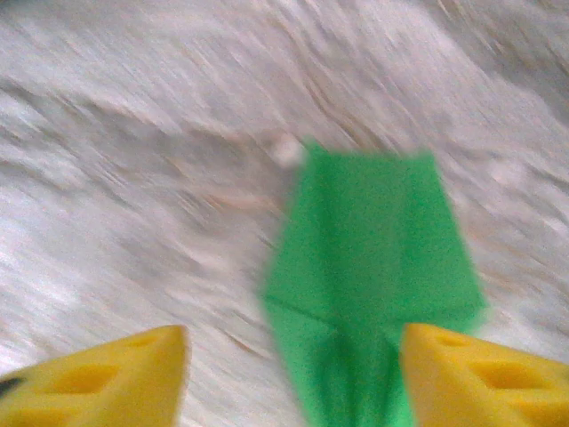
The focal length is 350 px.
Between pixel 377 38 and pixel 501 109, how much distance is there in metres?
0.093

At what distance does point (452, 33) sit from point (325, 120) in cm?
10.9

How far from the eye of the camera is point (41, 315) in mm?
186

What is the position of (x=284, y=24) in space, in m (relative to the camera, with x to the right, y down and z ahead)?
(-0.003, -0.124, 0.227)

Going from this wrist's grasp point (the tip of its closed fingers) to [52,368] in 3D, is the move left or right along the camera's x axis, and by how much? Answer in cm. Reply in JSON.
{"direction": "left", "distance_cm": 4.8}

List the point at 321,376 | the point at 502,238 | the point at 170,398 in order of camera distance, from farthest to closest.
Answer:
the point at 502,238
the point at 321,376
the point at 170,398

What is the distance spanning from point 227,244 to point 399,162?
0.374 feet

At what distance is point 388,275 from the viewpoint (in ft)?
0.641

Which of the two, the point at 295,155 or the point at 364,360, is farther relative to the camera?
the point at 295,155

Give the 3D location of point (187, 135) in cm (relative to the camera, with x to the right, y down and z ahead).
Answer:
(-6.1, -4.7, 21.0)

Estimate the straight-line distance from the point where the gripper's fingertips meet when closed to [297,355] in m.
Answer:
0.103

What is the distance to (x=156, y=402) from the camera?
0.074 meters

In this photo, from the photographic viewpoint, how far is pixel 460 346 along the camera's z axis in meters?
0.076

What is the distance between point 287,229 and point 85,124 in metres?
0.137

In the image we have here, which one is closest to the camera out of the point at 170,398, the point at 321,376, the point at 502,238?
the point at 170,398

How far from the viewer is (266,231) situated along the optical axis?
0.657 ft

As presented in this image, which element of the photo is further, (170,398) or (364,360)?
(364,360)

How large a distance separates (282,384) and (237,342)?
0.106 feet

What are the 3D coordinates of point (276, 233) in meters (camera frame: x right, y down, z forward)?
(-0.007, 0.011, 0.200)

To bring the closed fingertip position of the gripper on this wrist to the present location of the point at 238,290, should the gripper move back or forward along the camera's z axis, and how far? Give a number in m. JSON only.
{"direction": "forward", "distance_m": 0.100}

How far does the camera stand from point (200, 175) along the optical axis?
0.205 metres

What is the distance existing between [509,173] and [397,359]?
0.437ft

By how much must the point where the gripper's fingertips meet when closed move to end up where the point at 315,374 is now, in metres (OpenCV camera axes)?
(0.013, 0.050, 0.092)

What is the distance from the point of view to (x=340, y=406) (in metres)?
0.177

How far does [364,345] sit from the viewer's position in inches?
7.33

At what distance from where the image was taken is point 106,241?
19.5 cm

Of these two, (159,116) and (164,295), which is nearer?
(164,295)
